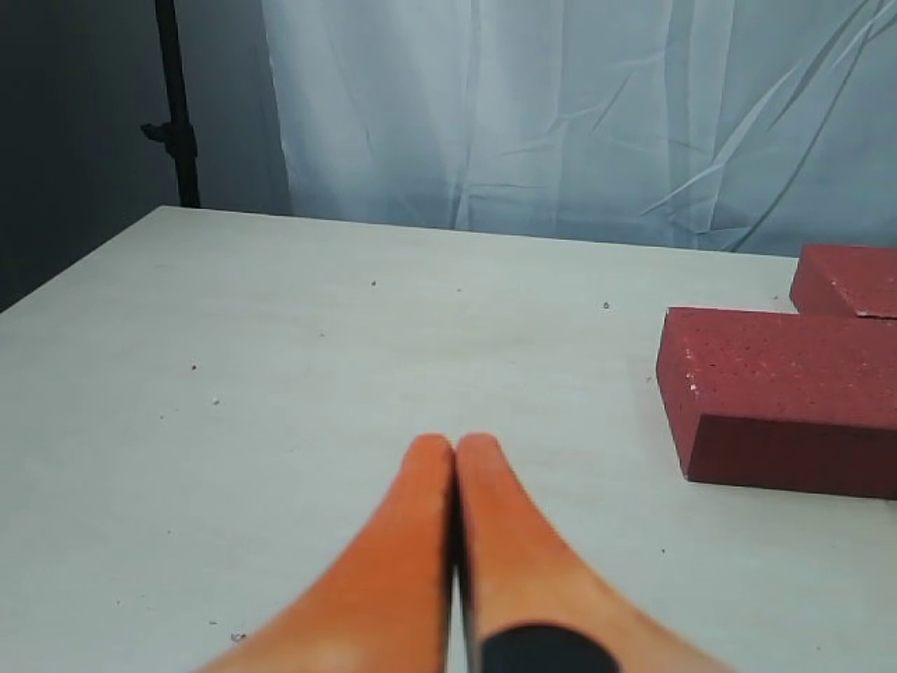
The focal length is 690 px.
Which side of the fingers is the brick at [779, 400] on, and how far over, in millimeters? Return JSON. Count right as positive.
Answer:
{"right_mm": 180}
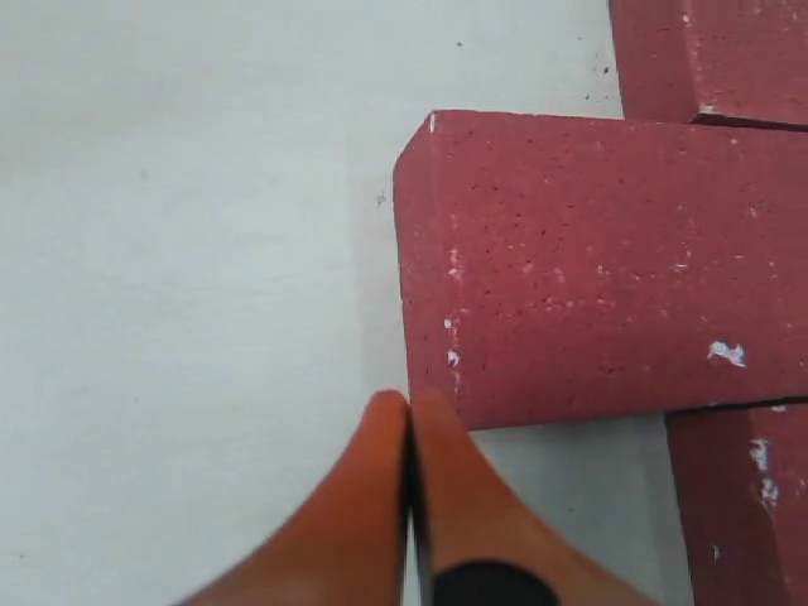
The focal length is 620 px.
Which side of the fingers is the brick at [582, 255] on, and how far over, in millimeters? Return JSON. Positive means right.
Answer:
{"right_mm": 67}
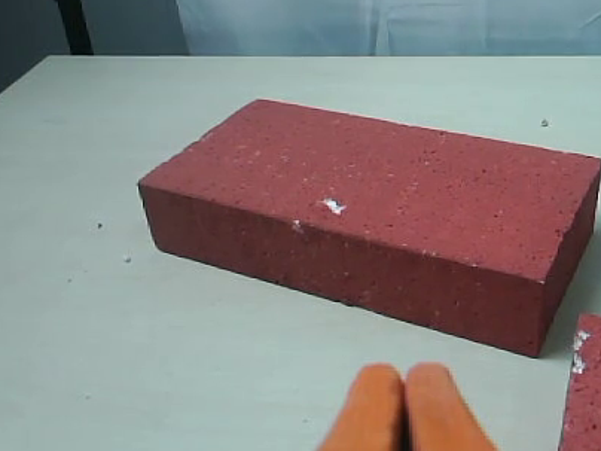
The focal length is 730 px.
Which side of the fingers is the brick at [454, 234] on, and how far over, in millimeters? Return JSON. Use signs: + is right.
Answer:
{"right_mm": 27}
